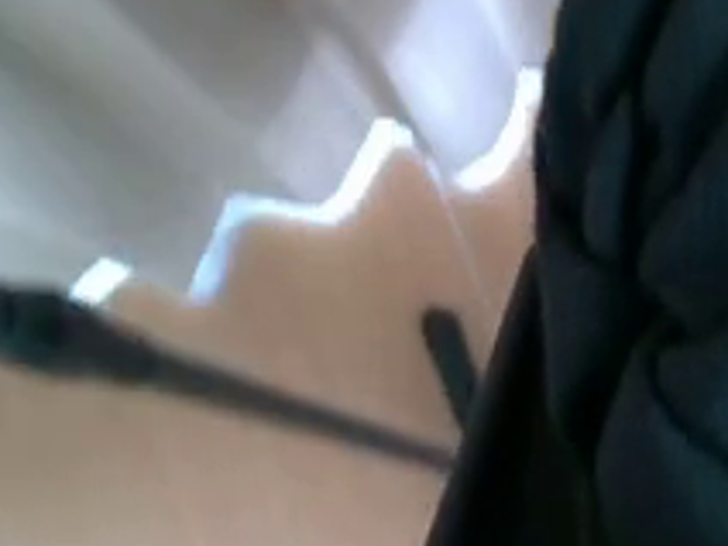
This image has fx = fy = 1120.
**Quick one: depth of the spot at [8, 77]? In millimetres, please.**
roughly 1047 millimetres

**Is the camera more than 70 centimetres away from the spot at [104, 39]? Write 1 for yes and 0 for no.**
1

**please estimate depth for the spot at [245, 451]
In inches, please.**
roughly 53.4 inches

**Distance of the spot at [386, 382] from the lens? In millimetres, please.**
roughly 1312 millimetres

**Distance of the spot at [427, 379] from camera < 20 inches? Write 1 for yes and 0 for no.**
0

